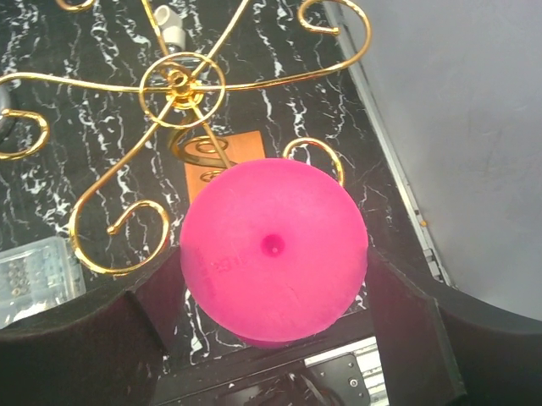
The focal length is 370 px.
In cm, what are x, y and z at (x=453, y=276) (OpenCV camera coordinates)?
(27.0, 10.8, 53.1)

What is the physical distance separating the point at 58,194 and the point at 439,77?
551 mm

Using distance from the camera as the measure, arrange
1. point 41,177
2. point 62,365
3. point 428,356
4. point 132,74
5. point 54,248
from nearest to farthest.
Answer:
point 62,365
point 428,356
point 54,248
point 41,177
point 132,74

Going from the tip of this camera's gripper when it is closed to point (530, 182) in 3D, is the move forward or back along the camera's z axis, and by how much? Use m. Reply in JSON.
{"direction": "forward", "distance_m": 0.162}

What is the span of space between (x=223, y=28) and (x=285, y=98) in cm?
17.1

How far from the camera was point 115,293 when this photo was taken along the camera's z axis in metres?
0.095

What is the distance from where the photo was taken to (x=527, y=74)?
27.5 centimetres

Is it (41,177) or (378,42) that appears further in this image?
(41,177)

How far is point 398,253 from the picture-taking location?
1.737ft

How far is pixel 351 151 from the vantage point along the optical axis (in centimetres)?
57.0

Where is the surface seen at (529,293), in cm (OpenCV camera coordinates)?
(27.1, 9.4, 37.2)

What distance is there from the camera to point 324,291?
0.133 m

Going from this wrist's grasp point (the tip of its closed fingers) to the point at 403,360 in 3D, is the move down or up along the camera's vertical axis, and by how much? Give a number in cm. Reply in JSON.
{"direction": "down", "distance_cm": 2.4}

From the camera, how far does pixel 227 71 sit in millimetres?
609

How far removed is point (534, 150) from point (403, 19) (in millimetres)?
234

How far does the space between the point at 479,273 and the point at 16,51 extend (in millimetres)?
796

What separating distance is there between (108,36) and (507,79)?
606 millimetres

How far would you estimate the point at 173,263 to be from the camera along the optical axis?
129 millimetres

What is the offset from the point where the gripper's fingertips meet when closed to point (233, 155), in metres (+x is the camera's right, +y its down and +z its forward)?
(-0.058, -0.092, 0.402)

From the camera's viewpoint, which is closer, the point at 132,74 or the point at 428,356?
the point at 428,356

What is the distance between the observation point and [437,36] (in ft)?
1.238

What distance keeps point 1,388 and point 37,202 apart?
0.599 m

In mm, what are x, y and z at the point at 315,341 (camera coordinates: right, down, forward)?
(62, 193, 506)

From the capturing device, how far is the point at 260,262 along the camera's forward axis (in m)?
0.134

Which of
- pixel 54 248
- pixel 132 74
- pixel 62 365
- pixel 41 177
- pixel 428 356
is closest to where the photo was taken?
pixel 62 365

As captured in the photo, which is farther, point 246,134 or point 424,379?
point 246,134

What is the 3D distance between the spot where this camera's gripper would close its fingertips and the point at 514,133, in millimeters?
276
